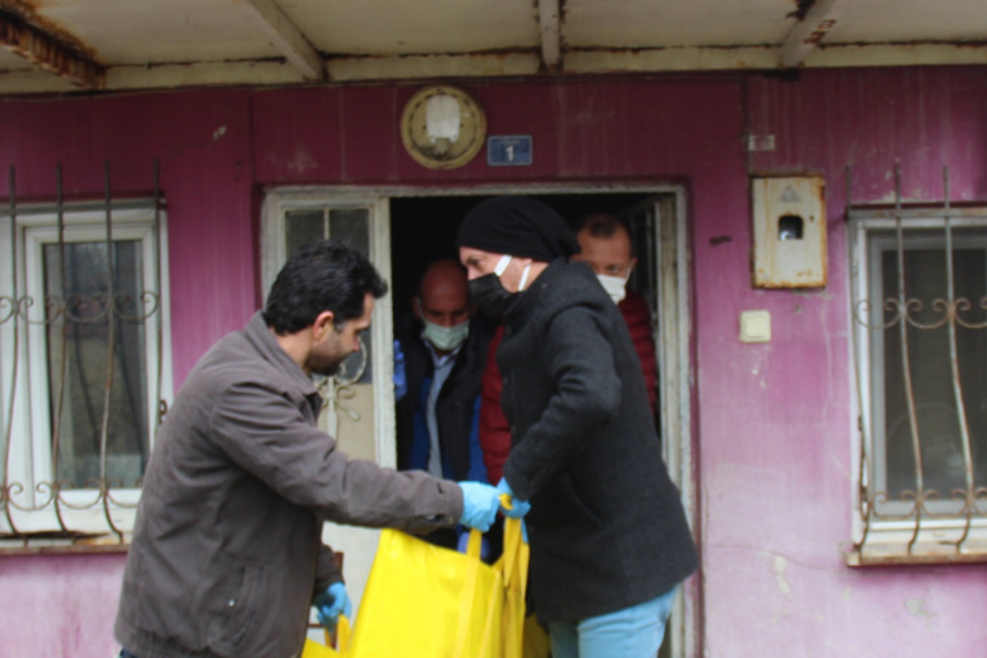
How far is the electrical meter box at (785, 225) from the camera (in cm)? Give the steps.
Endpoints: (788, 176), (790, 288)
True size ~ 37.8 cm
Size in pixels = sqrt((790 - 788)**2 + (288 - 176)**2) = 112 px
Focal length ~ 1190 px
Distance from the camera = focal length * true size / size in pixels = 1190 * 37.8 / 112 = 401.6 cm
